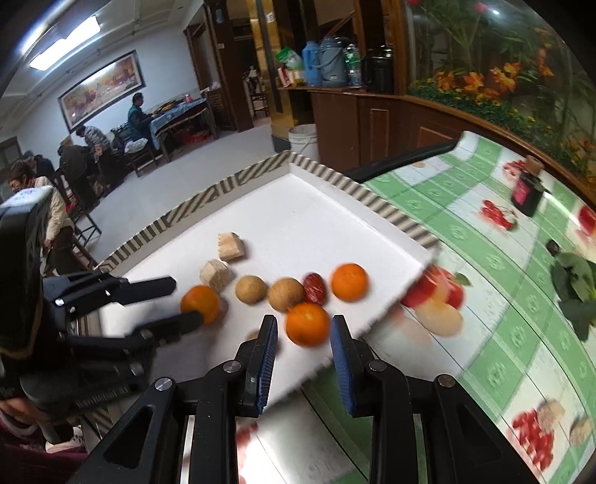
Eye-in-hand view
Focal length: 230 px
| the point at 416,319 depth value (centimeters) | 17 |
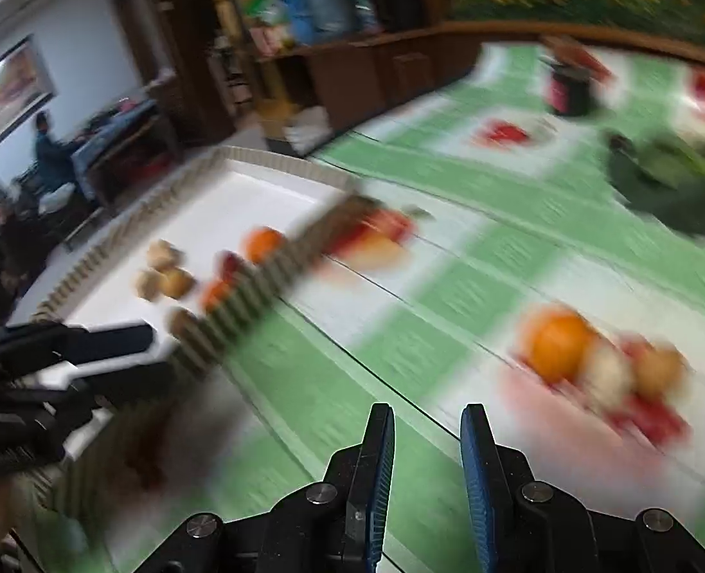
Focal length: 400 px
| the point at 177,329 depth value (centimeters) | 26 |
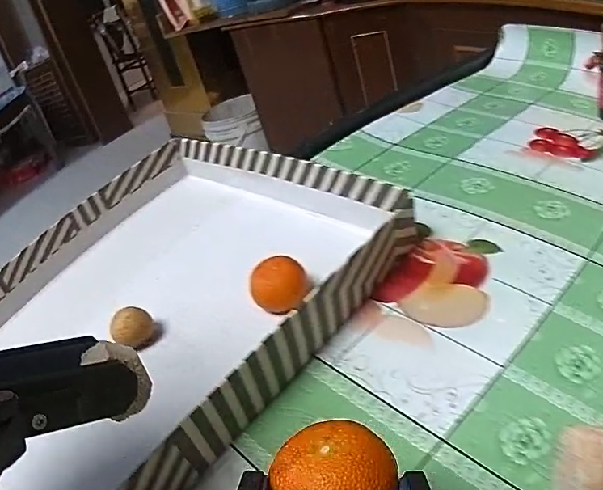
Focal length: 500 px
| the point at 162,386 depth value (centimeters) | 24 |
